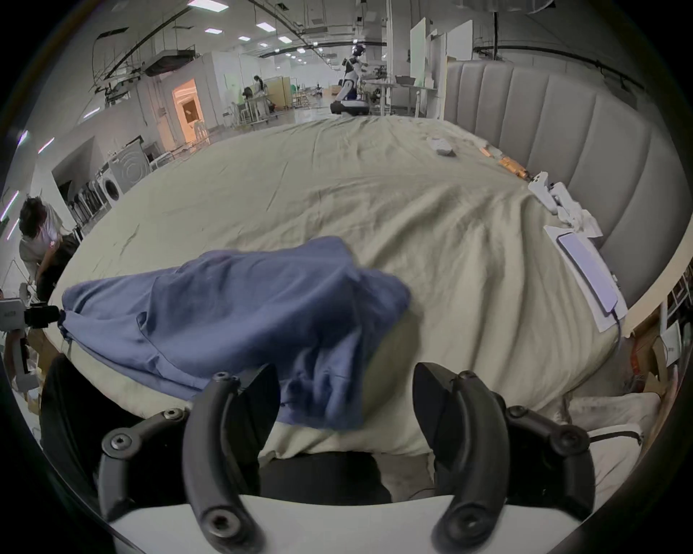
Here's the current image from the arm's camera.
How far off is the spot at column 418, row 133 from whoever took this picture in millimeters?
549
How far off is the spot at column 395, row 150 from whoever took this picture in millimeters?
427
How far off is the spot at column 388, row 122 from whoever took this picture in millimeters?
683
How far off is the spot at column 200, row 186 from whoever took this picture in millimeters?
396
How far off is the spot at column 376, row 391 from whoever took this picture in millimeters?
137
